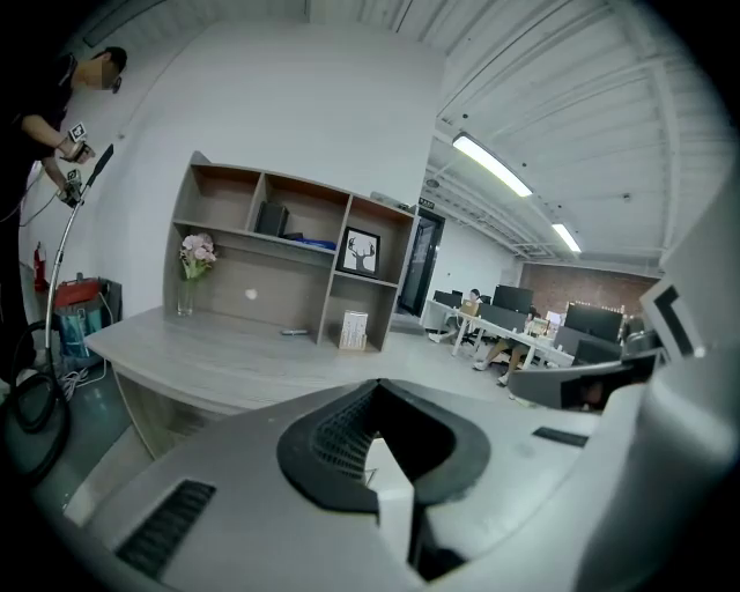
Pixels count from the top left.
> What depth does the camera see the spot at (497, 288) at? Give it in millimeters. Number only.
2291
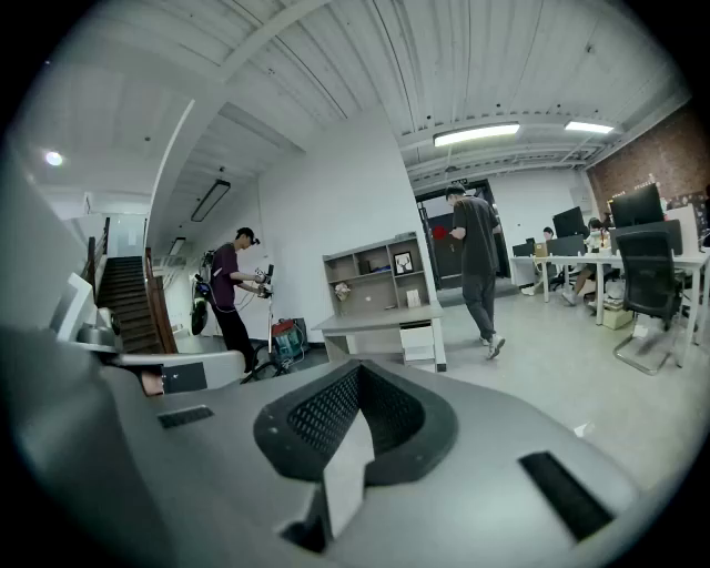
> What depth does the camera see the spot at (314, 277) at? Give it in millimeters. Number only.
1830
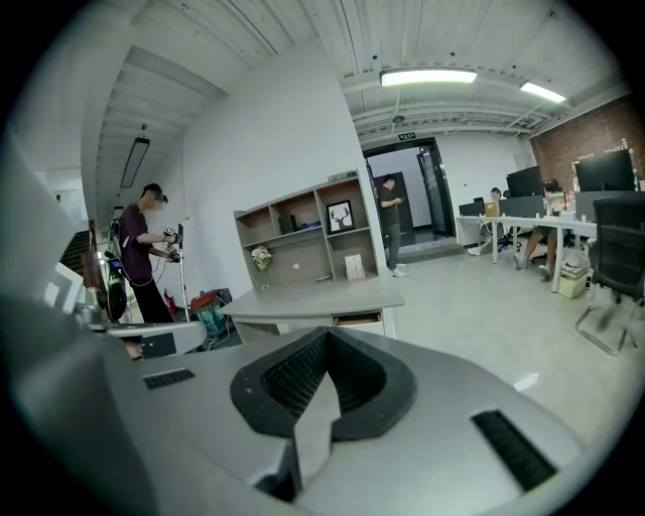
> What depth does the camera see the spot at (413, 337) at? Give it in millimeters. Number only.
1103
